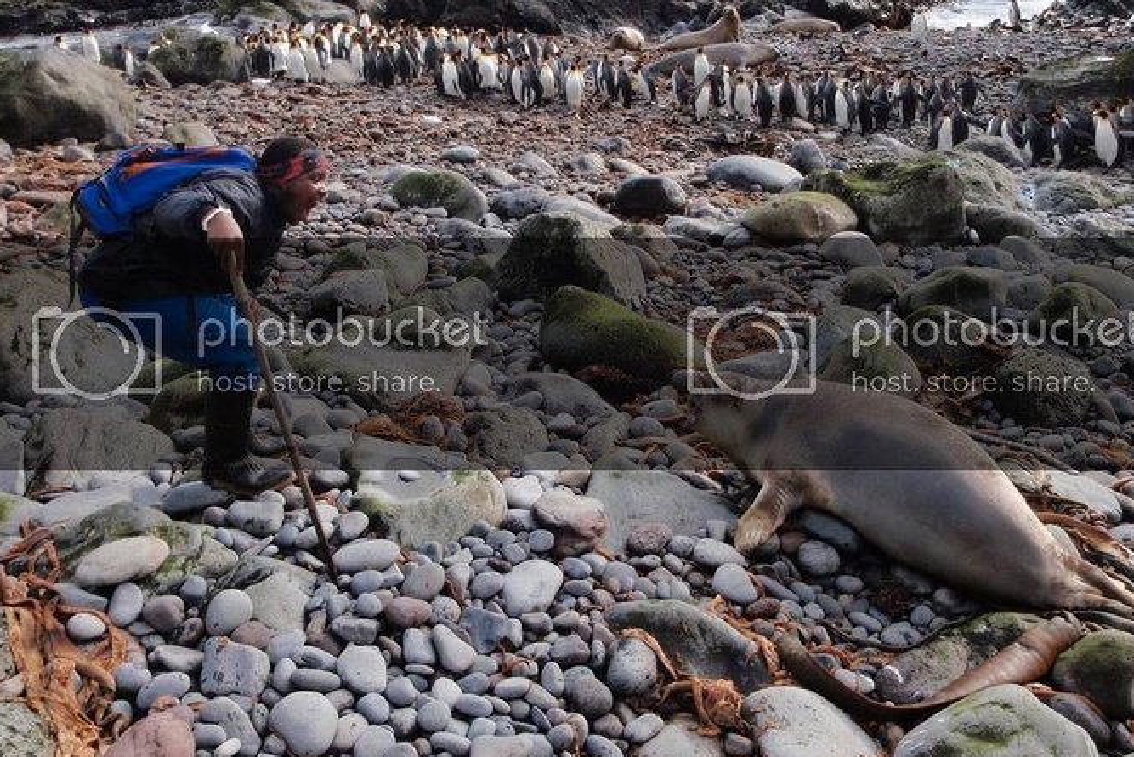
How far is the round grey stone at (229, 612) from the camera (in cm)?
346.3
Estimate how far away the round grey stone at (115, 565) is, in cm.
359.4
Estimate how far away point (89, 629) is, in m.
3.365
